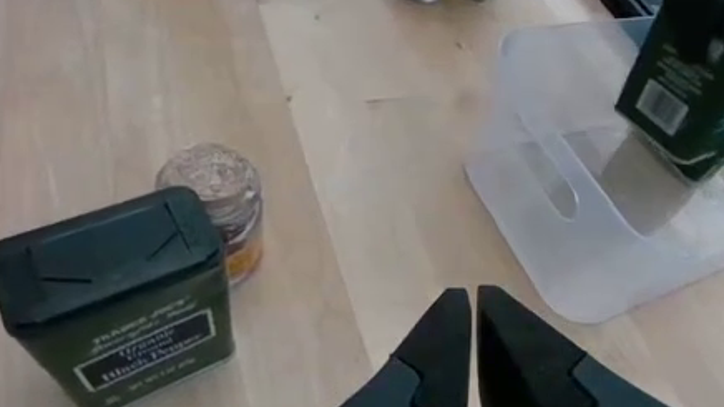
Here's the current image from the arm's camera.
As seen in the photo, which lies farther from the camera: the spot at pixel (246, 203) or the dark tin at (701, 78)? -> The dark tin at (701, 78)
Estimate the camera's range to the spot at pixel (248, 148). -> 29.8 centimeters
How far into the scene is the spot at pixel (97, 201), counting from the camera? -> 26.4 centimeters
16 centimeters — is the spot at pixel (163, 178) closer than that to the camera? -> Nope
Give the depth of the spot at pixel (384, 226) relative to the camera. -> 28.1 centimeters
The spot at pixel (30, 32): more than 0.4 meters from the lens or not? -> Nope
